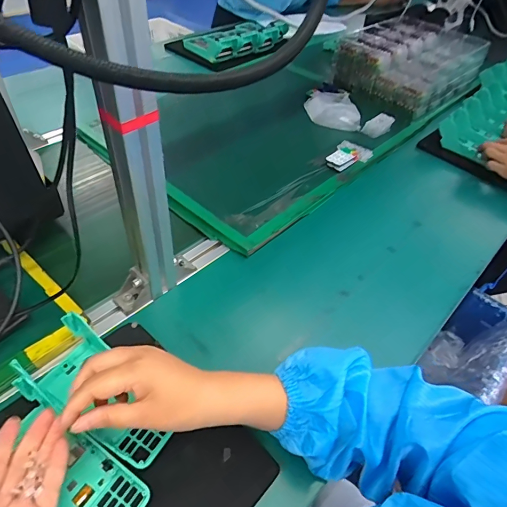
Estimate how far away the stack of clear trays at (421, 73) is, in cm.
100.3
